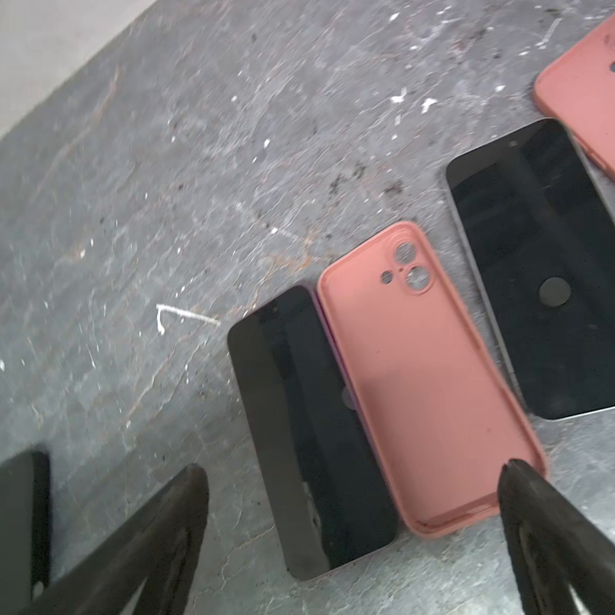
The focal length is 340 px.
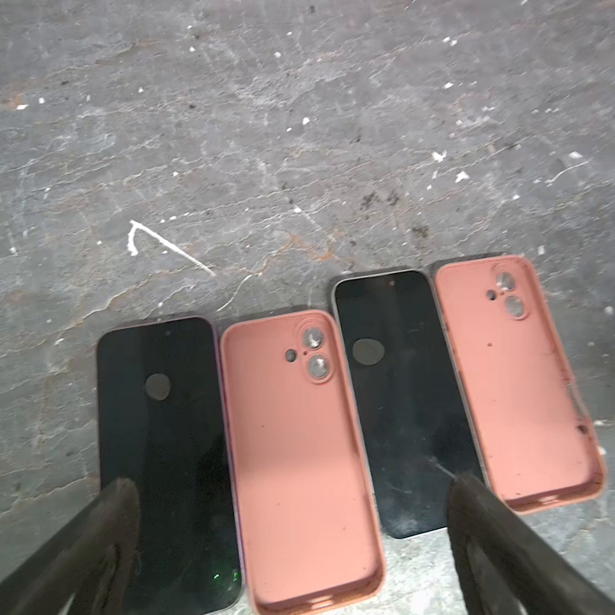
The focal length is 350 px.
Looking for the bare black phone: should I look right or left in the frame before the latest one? left
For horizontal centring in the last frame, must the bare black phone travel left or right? left
